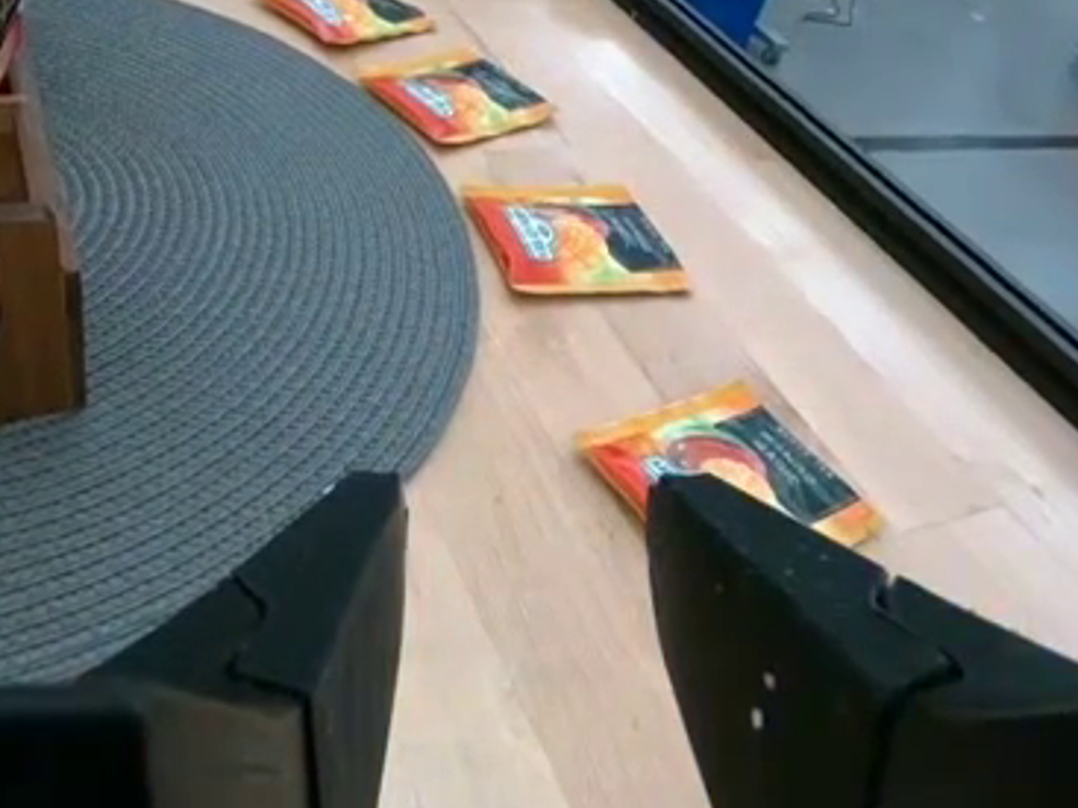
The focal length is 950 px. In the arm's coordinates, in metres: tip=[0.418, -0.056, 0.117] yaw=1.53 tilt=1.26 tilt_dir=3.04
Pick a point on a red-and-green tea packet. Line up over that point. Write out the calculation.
Red-and-green tea packet: at (465, 104)
Spot straight below the gripper: below the picture
Error right in the picture ≈ 0.022 m
Error up in the picture ≈ 0.326 m
Picture right, in the arm's axes = (cos(yaw), sin(yaw)) = (cos(1.53), sin(1.53)) = (0.041, 0.999)
Picture up, in the arm's axes = (-sin(yaw), cos(yaw)) = (-0.999, 0.041)
Move = error right × picture right + error up × picture up = 0.022 × (0.041, 0.999) + 0.326 × (-0.999, 0.041) = (-0.325, 0.035) m
Goal = tip + move = (0.418, -0.056) + (-0.325, 0.035) = (0.093, -0.021) m
Length of the move = √((-0.325)² + 0.035²) = 0.327 m
Lined up already (within 0.02 m)? 0.327 ≥ 0.02, so no
